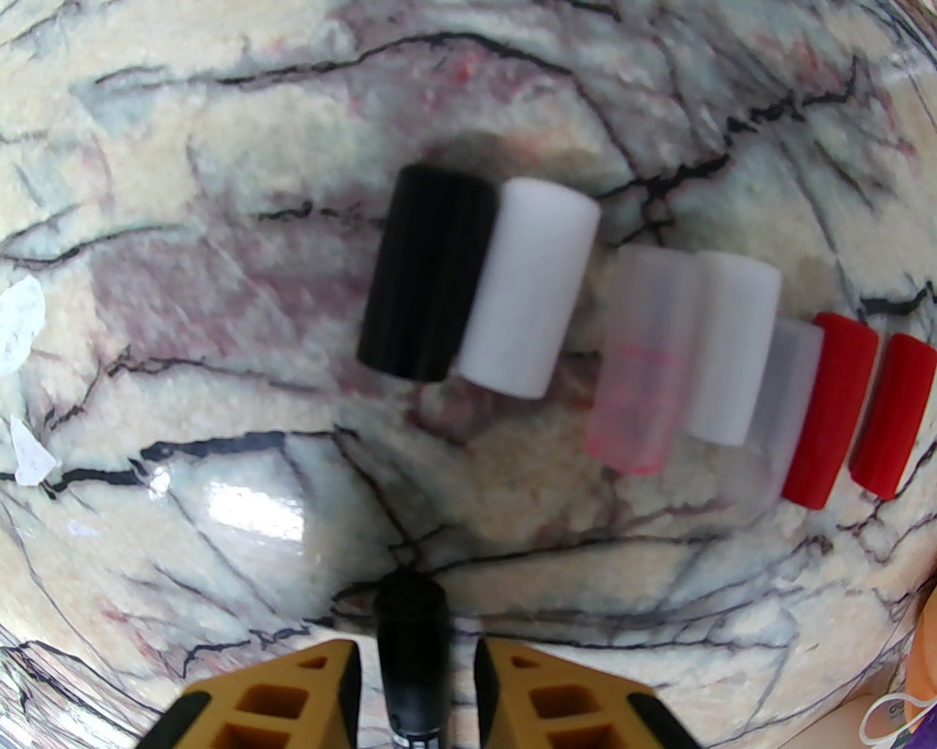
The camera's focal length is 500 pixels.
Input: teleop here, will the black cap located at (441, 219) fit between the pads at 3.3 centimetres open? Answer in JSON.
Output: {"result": true}
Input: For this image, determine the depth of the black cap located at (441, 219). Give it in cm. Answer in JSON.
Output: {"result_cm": 6.8}
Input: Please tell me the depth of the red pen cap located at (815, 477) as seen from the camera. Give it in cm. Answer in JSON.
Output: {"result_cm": 7.0}
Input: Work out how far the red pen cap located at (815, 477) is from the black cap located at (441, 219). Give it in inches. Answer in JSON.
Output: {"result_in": 3.4}
